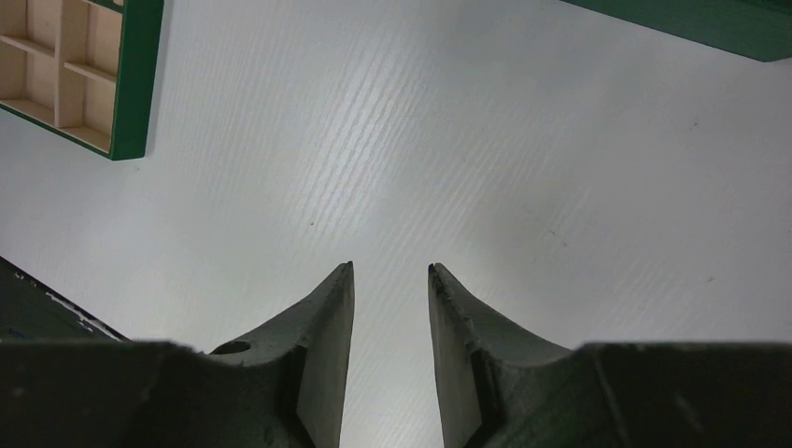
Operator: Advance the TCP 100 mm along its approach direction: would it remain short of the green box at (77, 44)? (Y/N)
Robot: Y
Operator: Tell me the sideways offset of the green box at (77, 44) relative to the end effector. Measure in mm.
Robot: 194 mm to the left
